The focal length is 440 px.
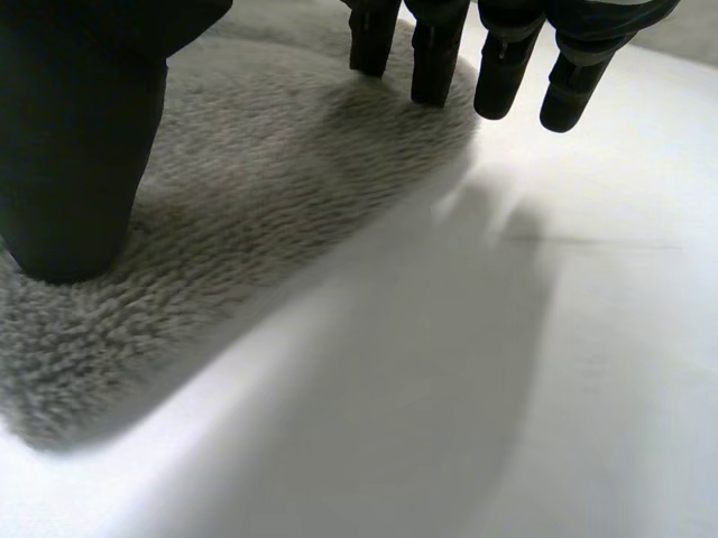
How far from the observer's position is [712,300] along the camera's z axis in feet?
0.55

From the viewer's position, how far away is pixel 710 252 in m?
0.19

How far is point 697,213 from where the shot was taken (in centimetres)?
22.1

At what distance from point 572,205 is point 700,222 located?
6.6 cm

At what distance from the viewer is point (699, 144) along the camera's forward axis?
298mm

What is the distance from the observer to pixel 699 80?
44.8 cm

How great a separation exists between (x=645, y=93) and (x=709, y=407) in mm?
344

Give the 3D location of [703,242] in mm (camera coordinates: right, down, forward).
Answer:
(160, -10, 200)

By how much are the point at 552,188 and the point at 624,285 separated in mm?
68

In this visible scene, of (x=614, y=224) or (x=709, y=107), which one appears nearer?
(x=614, y=224)

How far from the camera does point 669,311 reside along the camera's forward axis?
161 mm

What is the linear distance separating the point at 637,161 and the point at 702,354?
6.07 inches

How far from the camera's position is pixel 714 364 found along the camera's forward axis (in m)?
0.14

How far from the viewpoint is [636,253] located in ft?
0.61

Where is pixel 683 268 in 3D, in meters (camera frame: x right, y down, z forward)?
(0.137, 0.001, 0.183)

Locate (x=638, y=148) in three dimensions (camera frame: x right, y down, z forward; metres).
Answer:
(0.180, -0.074, 0.278)

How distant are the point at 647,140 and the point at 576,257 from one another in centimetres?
17.2

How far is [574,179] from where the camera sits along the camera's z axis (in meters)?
0.23

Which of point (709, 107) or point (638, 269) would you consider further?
point (709, 107)

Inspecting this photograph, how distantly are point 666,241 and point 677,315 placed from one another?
0.170ft
